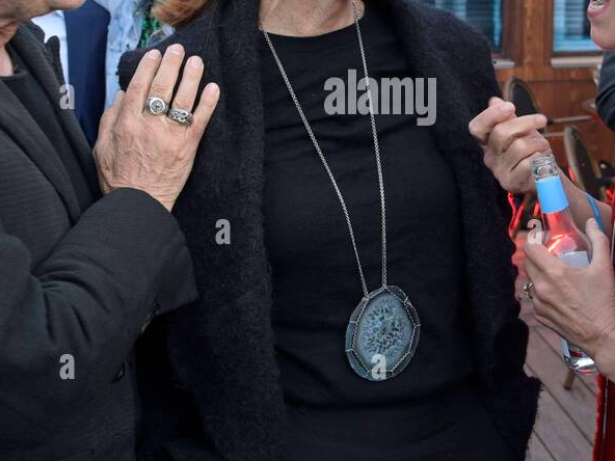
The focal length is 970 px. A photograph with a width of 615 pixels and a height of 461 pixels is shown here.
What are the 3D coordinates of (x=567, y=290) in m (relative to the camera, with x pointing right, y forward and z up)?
(0.40, 1.46, -0.09)

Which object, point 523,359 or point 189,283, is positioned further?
point 523,359

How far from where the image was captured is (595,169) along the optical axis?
467 centimetres

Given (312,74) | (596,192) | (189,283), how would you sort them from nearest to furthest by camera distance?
(189,283) → (312,74) → (596,192)

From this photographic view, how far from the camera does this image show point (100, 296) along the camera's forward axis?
3.97 ft

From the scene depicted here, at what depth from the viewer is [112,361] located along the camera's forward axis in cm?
123

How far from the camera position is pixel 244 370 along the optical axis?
1601 mm

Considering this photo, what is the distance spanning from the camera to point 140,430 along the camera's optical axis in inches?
68.6

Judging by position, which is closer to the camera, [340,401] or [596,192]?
[340,401]

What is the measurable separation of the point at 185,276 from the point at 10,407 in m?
0.35

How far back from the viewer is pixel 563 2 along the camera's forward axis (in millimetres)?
7813

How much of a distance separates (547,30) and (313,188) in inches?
259

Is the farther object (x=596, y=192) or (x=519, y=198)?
(x=596, y=192)

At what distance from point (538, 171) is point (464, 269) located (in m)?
0.28

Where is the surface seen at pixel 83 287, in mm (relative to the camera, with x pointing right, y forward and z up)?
(-269, 1206, -67)

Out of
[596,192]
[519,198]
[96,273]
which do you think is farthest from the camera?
[596,192]

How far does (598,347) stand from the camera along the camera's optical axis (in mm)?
1455

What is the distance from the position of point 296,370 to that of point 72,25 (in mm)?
2368

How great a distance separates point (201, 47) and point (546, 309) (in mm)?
725

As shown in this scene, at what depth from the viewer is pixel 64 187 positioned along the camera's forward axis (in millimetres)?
1333

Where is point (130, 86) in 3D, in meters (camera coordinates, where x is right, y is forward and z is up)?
(-0.27, 1.50, 0.22)

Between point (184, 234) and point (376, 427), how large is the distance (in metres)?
0.47

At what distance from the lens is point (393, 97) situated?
5.74 feet
